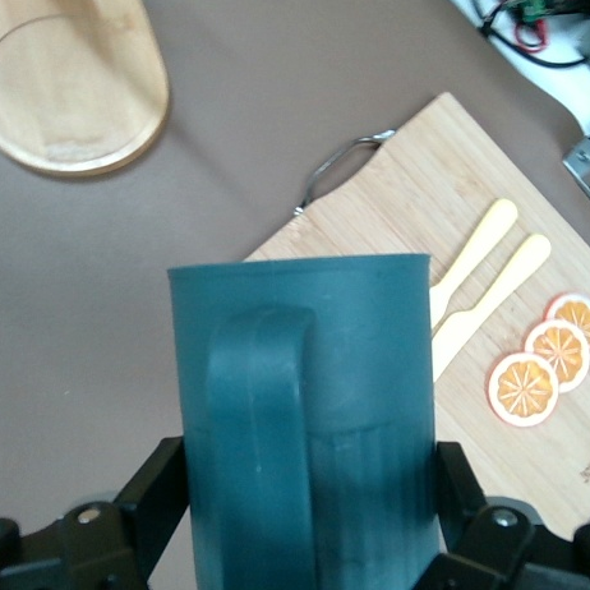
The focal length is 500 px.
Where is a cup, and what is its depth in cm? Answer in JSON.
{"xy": [305, 356], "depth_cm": 10.7}
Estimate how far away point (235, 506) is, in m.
0.099
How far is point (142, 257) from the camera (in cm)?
36.3
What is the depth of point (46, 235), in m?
0.352
